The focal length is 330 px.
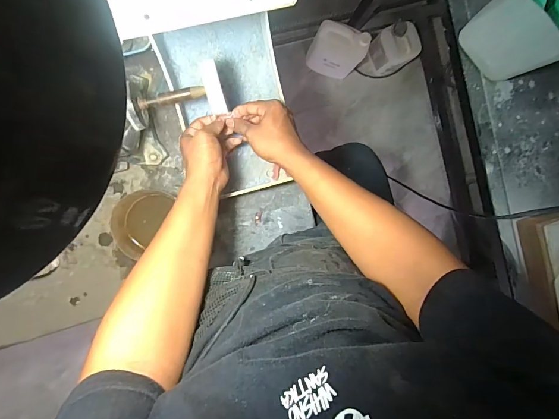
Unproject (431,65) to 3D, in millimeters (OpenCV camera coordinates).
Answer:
(557, -531, 1166)

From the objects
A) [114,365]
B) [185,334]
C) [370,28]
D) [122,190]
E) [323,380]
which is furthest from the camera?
[370,28]

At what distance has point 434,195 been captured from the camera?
1.399 metres

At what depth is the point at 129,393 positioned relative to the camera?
316mm

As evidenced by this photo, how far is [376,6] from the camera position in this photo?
0.957 meters

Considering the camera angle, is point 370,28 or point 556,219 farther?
point 370,28

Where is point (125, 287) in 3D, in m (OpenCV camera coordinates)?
(-0.172, 0.086, 0.392)

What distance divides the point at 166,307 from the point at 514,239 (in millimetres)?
724

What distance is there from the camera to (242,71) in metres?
0.617

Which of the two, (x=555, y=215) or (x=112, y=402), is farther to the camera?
(x=555, y=215)

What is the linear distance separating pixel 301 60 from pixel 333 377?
4.220 feet

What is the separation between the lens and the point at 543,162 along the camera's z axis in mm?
709

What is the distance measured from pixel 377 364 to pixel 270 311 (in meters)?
0.122

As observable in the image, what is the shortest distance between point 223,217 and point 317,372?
0.432 meters

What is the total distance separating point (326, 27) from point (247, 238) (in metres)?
0.781

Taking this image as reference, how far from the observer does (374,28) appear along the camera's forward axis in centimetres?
118.1

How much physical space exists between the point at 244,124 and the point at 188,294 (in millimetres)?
253

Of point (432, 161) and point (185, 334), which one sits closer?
point (185, 334)

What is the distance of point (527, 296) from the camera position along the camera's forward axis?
0.708 meters

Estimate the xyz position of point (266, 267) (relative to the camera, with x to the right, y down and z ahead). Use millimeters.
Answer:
(-16, 77, 461)

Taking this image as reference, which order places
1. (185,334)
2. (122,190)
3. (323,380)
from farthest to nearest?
(122,190) > (185,334) > (323,380)

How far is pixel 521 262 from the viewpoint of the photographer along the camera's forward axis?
71.0 cm

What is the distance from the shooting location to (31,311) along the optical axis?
0.638 m
